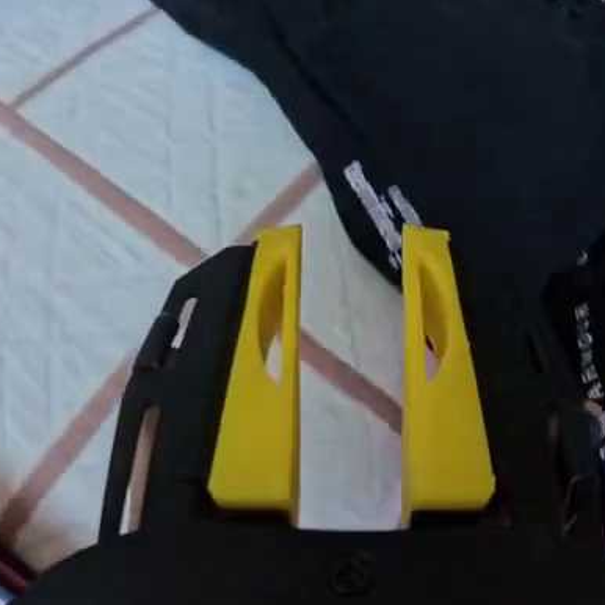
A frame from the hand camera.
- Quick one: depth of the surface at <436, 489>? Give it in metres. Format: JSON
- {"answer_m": 0.067}
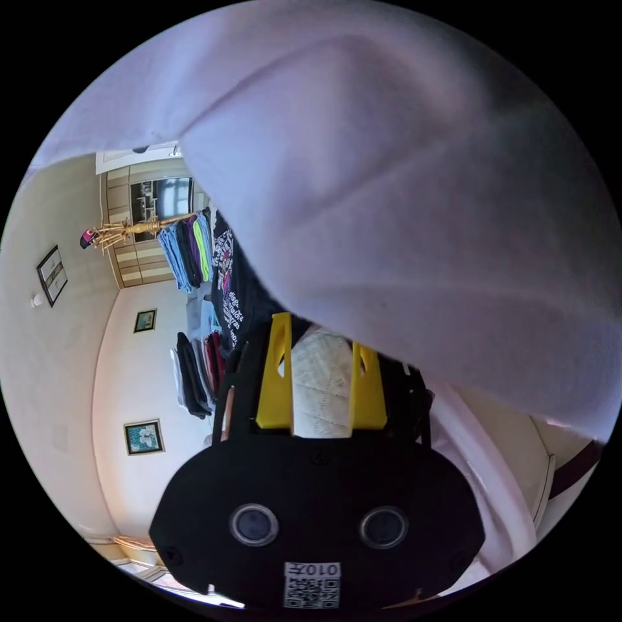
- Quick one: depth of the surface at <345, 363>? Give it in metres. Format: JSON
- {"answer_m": 0.359}
